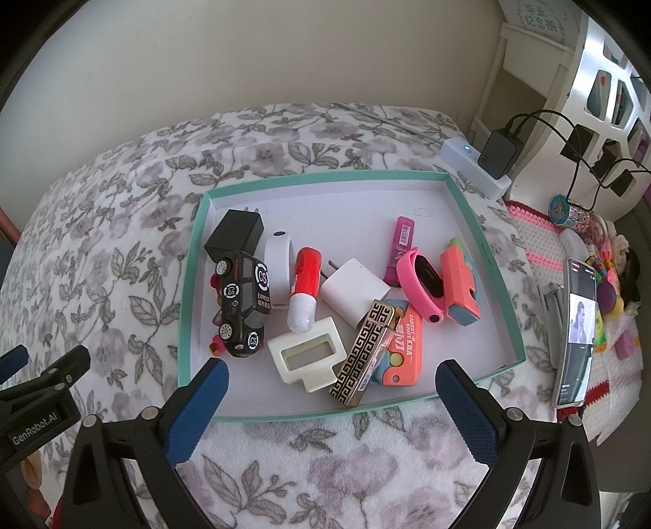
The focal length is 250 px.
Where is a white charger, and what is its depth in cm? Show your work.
Pixel: (354, 291)
Edge pixels: (331, 307), (366, 268)
Size in the image = √((366 - 331)² + (307 - 268)²) = 52 px
Actual size ≈ 4.2 cm
Distance from the camera = focal length · actual size / size in the image = 250 · 4.2 / 52 = 20.2 cm
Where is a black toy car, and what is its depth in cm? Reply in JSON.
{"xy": [242, 303], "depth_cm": 15.1}
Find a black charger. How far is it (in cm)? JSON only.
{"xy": [236, 236], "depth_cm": 21.5}
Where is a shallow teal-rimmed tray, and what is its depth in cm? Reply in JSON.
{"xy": [326, 176], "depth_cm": 25.4}
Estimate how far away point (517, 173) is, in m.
0.267
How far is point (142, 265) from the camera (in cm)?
23.8
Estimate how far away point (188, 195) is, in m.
0.281
